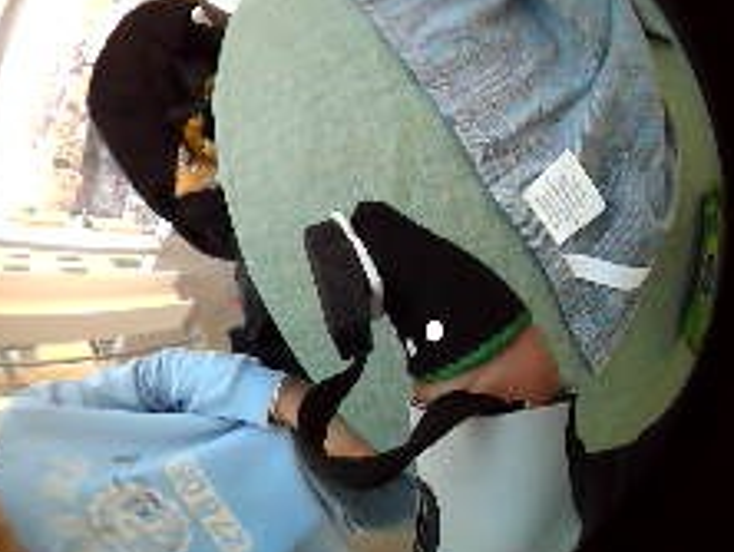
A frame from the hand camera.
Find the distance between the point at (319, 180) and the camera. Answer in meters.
about 0.184m
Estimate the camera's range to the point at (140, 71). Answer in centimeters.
about 26.9cm
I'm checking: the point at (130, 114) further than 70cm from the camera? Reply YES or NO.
NO
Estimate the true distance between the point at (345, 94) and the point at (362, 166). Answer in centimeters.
about 6.4cm
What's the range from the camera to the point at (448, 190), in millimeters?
about 159mm
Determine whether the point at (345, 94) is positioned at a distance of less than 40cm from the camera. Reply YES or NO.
YES
